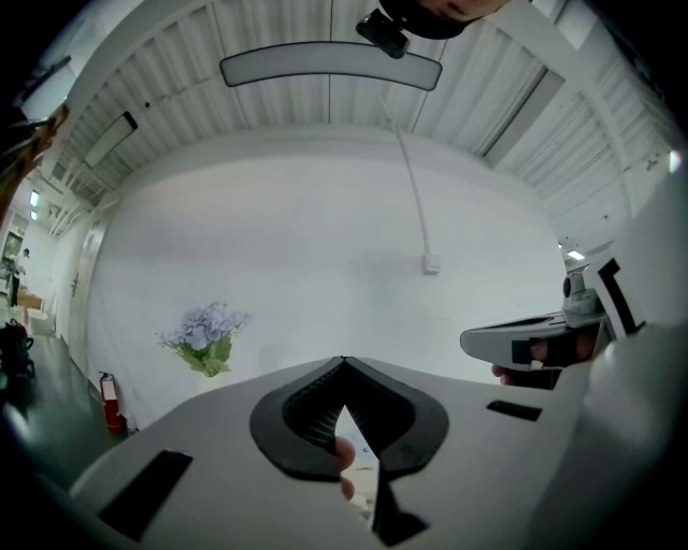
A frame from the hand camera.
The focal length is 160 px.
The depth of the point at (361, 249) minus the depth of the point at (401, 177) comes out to -13 cm.
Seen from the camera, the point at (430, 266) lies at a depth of 67 cm.
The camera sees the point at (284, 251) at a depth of 71 cm.
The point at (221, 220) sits 74 cm from the camera.
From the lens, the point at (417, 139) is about 99 cm away.
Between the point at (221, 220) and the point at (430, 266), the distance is 108 cm.
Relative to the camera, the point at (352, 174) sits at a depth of 84 cm.
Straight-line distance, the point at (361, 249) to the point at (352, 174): 48 cm.
